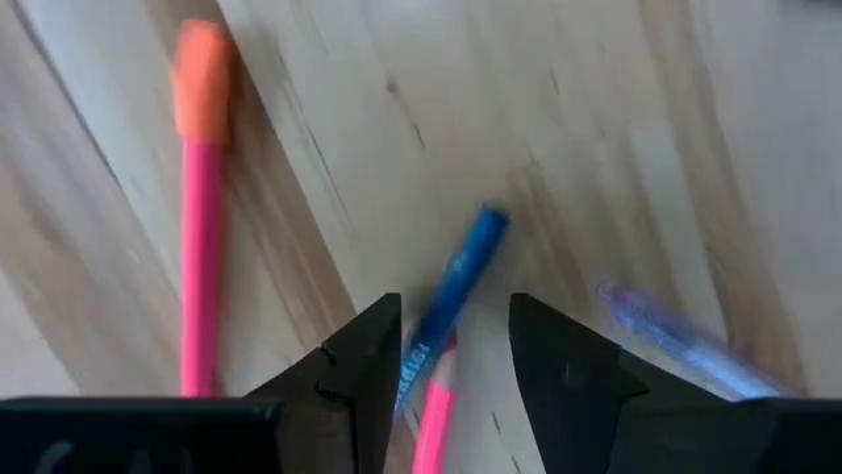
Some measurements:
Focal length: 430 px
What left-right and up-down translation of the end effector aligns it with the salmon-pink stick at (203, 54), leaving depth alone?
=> Left 6.0 centimetres, up 6.2 centimetres
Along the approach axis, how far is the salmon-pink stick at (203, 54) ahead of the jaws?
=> About 0.8 centimetres
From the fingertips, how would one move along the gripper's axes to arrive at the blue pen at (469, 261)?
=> Right 0.1 centimetres, up 1.4 centimetres, forward 0.2 centimetres
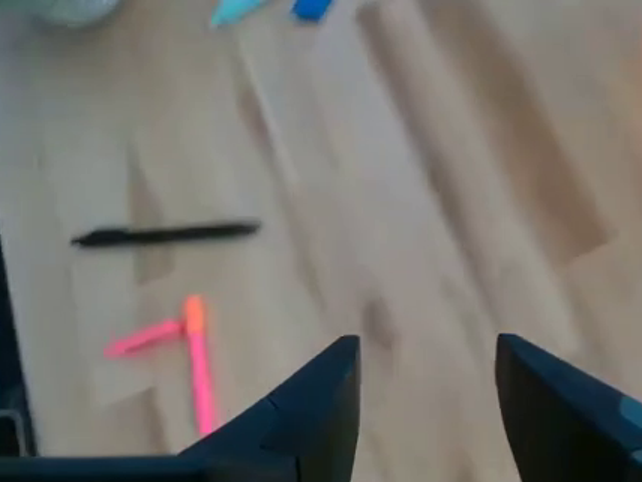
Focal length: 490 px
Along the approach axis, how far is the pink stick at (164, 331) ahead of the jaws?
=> About 19.5 centimetres
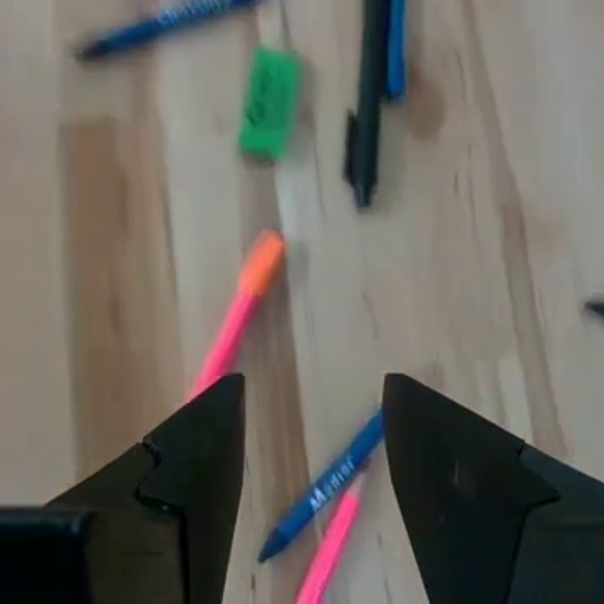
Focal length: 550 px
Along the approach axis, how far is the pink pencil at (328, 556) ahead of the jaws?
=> About 6.0 centimetres
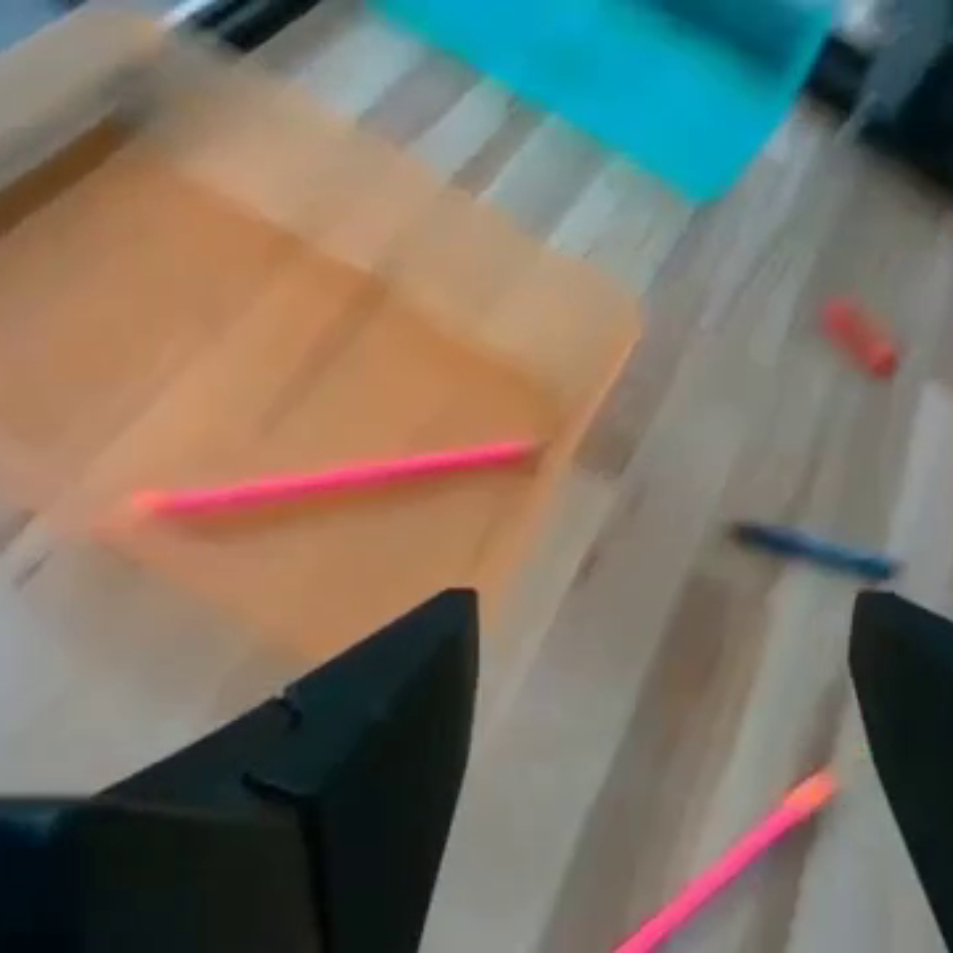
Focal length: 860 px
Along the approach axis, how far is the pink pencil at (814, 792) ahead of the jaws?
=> About 18.4 centimetres
